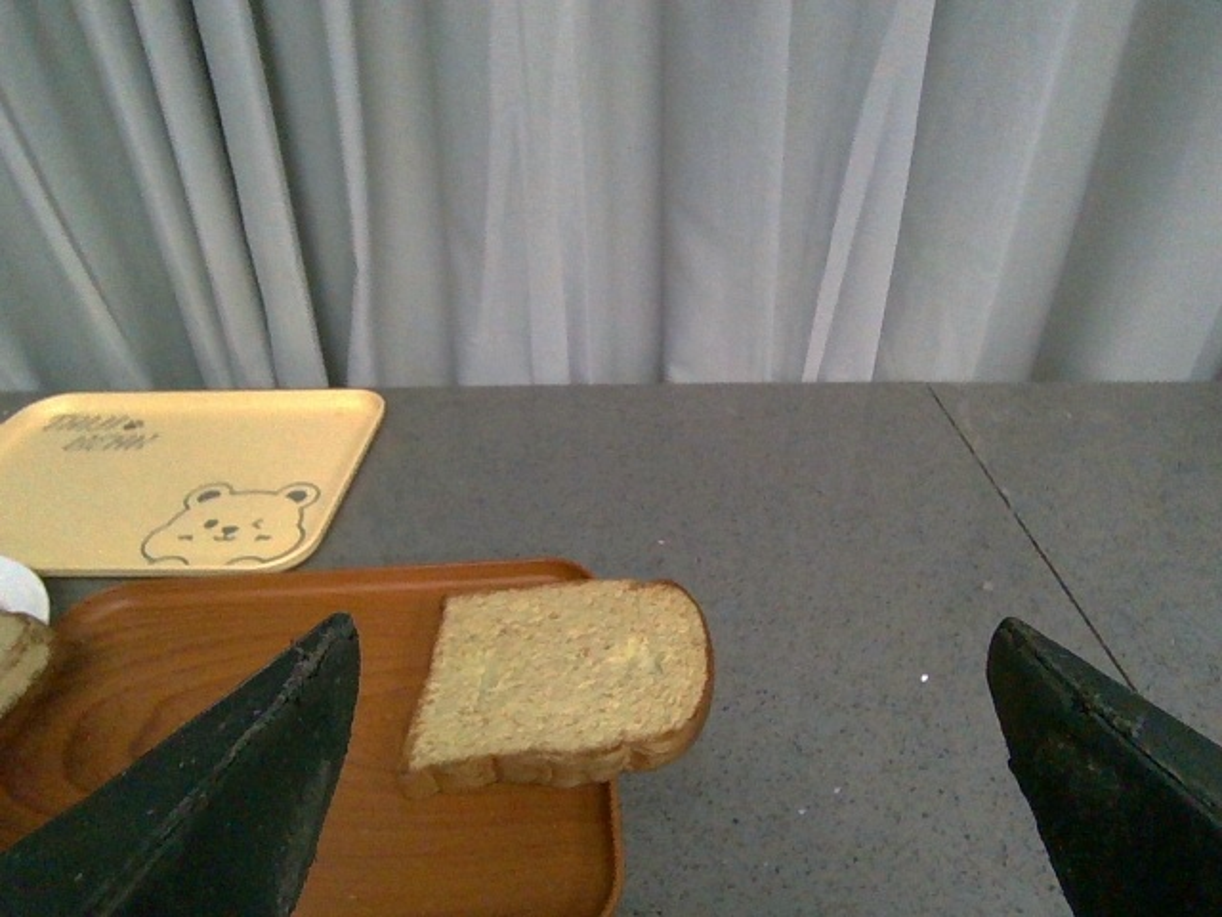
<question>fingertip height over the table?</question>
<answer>About 0.246 m</answer>
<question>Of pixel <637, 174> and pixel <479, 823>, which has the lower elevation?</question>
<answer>Pixel <479, 823></answer>
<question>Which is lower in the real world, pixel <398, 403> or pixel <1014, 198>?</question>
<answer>Pixel <398, 403></answer>
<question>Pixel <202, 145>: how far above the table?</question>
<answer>About 0.208 m</answer>
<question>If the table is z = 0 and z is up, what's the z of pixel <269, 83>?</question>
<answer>About 0.246 m</answer>
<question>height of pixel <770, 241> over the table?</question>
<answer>About 0.137 m</answer>
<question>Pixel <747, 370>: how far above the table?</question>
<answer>About 0.019 m</answer>
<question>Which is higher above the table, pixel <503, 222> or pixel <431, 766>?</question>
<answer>Pixel <503, 222></answer>
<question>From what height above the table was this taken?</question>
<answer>About 0.321 m</answer>
